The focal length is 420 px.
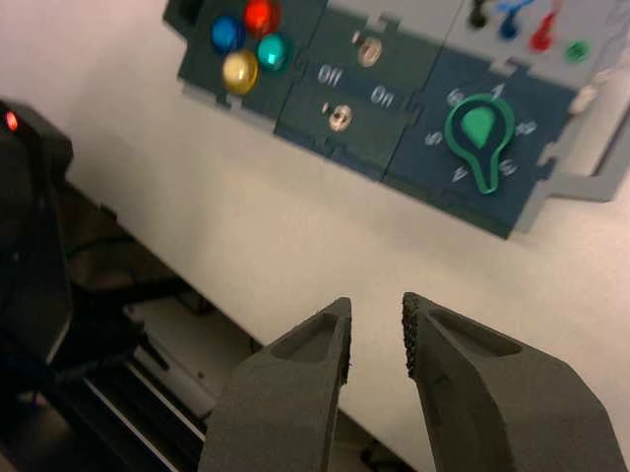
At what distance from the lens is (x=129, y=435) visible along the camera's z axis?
42.7cm

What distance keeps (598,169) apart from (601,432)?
0.828 ft

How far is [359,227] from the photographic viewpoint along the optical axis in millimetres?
409

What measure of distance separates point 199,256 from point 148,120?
0.173m

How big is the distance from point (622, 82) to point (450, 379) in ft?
1.159

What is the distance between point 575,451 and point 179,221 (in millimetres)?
473

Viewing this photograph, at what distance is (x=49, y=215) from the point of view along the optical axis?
408mm

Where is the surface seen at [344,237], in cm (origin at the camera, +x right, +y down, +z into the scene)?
(3.0, 0.1, 41.5)

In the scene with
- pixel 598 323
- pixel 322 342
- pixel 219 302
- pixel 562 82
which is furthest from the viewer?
pixel 219 302

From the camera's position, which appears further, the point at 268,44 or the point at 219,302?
the point at 219,302

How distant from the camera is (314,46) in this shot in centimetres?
33.2

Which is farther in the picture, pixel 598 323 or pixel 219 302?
pixel 219 302

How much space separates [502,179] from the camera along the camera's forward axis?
0.913 ft

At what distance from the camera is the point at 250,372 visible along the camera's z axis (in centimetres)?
8.3

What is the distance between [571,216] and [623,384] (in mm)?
146

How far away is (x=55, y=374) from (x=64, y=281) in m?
0.093

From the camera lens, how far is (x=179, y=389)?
525 millimetres

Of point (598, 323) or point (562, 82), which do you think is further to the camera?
point (598, 323)

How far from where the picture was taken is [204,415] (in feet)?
1.669

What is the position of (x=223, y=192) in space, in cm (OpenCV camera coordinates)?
(-9.8, -4.8, 46.9)

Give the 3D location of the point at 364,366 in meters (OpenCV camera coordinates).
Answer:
(0.050, 0.128, 0.409)

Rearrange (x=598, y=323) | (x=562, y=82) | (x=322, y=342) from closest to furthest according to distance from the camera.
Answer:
(x=322, y=342) < (x=562, y=82) < (x=598, y=323)

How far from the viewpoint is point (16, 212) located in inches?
15.73
